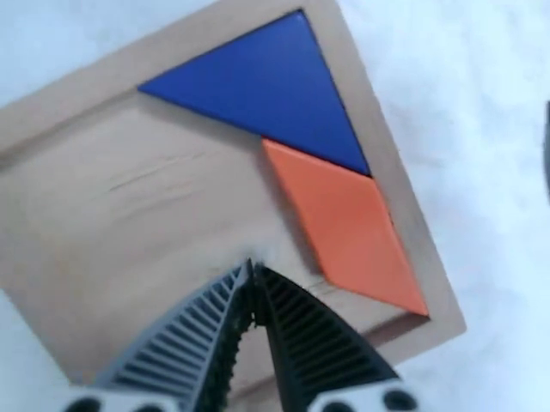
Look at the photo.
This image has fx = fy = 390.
Operator: distance camera the orange parallelogram @ (348, 219)
Robot: ~117 mm
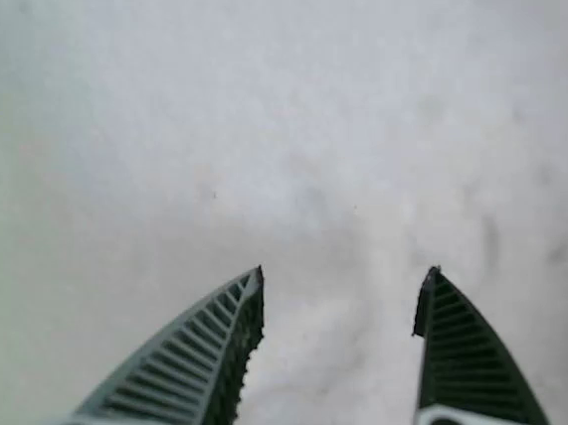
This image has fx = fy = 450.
Operator: distance camera the bare white table @ (289, 116)
Robot: ~143 mm
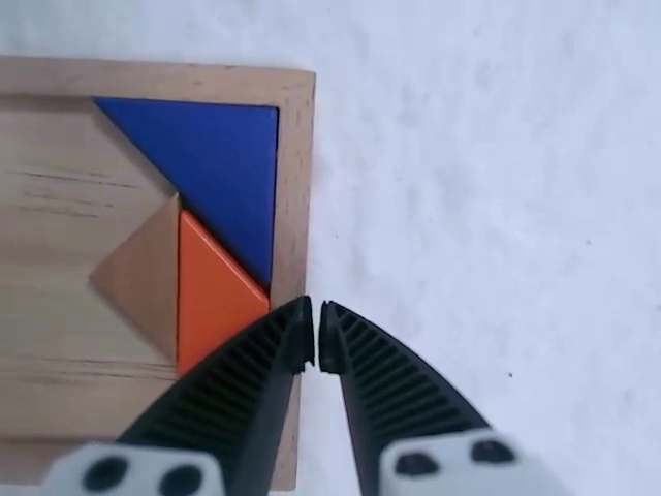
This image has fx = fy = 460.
Operator: distance camera the tray @ (294, 155)
Robot: ~127 mm
